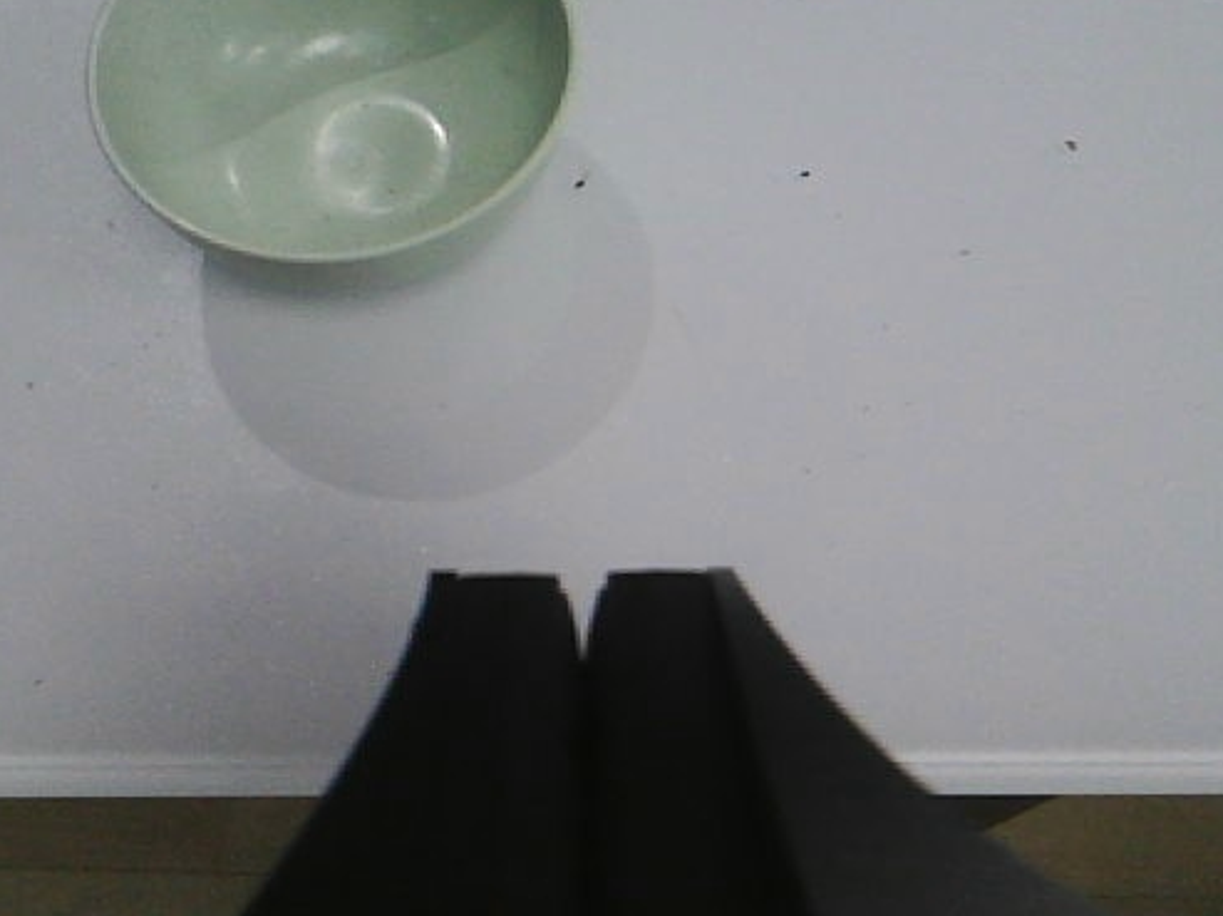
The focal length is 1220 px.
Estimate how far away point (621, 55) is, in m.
0.412
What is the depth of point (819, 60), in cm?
41.1
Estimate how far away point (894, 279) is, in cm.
37.4
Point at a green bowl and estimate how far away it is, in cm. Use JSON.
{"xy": [328, 65], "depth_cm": 41.3}
